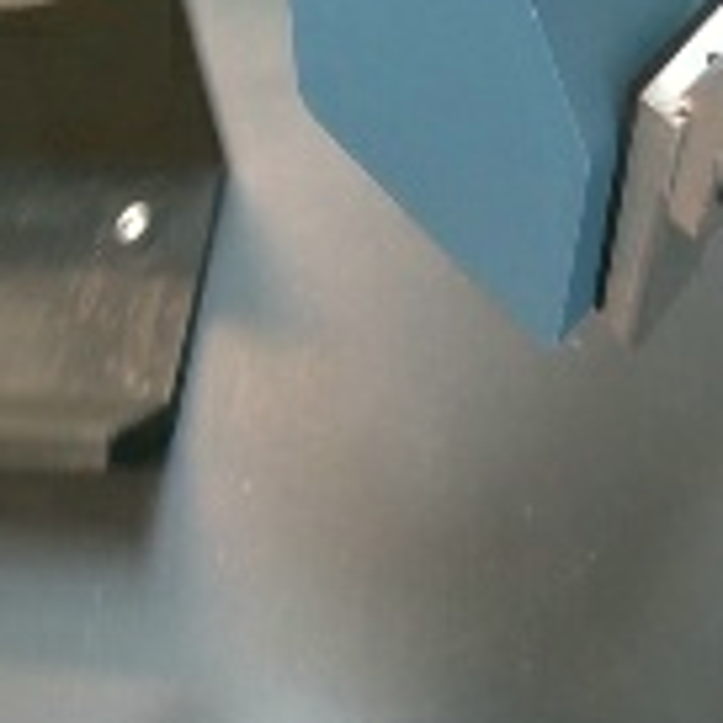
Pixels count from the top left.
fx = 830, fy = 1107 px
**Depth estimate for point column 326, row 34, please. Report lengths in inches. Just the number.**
5.7

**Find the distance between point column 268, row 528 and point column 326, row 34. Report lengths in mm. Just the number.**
119

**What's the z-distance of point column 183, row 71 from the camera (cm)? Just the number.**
25.8

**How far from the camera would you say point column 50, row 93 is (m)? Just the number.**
0.271

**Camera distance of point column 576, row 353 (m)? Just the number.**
0.244

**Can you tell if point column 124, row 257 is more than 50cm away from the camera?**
no

